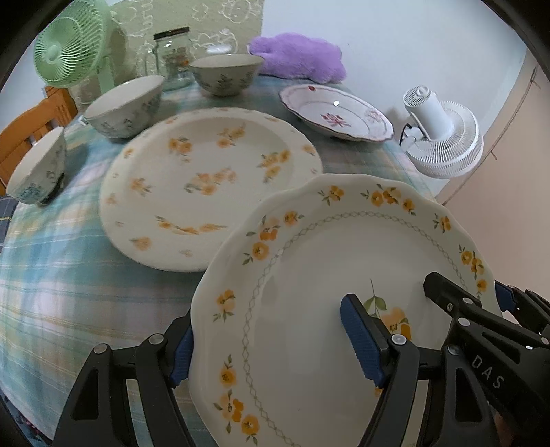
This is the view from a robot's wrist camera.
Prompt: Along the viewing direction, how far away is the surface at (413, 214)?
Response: 13.9 cm

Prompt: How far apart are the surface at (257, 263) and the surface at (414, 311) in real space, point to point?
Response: 11.5 cm

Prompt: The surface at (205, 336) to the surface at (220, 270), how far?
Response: 3.2 cm

